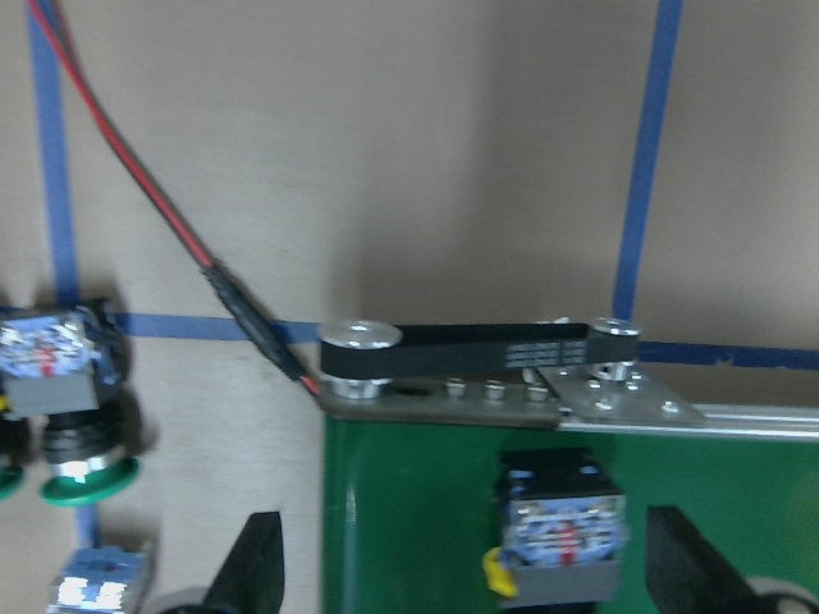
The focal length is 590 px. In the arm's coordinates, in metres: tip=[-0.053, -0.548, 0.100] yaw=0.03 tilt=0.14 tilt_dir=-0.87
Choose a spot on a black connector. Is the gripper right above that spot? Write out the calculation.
Black connector: pixel (257, 326)
Where the gripper would land: (439, 452)
Gap right in the picture ≈ -0.069 m
Gap up in the picture ≈ 0.030 m
Picture right, in the arm's axes = (cos(yaw), sin(yaw)) = (cos(0.03), sin(0.03)) = (1.000, 0.030)
Picture up, in the arm's axes = (-sin(yaw), cos(yaw)) = (-0.030, 1.000)
Move = gap right * picture right + gap up * picture up = -0.069 * (1.000, 0.030) + 0.030 * (-0.030, 1.000) = (-0.070, 0.028) m
New position = tip + move = (-0.053, -0.548) + (-0.070, 0.028) = (-0.123, -0.520) m
Length of the move = sqrt((-0.070)^2 + 0.028^2) = 0.075 m
Lined up (within 0.02 m)? 0.075 >= 0.02, so no
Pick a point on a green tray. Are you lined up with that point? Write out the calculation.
Green tray: pixel (411, 521)
Where the gripper would land: (439, 452)
Gap right in the picture ≈ -0.010 m
Gap up in the picture ≈ -0.026 m
Picture right, in the arm's axes = (cos(yaw), sin(yaw)) = (cos(0.03), sin(0.03)) = (1.000, 0.030)
Picture up, in the arm's axes = (-sin(yaw), cos(yaw)) = (-0.030, 1.000)
Move = gap right * picture right + gap up * picture up = -0.010 * (1.000, 0.030) + (-0.026) * (-0.030, 1.000) = (-0.009, -0.026) m
New position = tip + move = (-0.053, -0.548) + (-0.009, -0.026) = (-0.062, -0.574) m
Length of the move = sqrt((-0.009)^2 + (-0.026)^2) = 0.028 m
Lined up (within 0.02 m)? 0.028 >= 0.02, so no
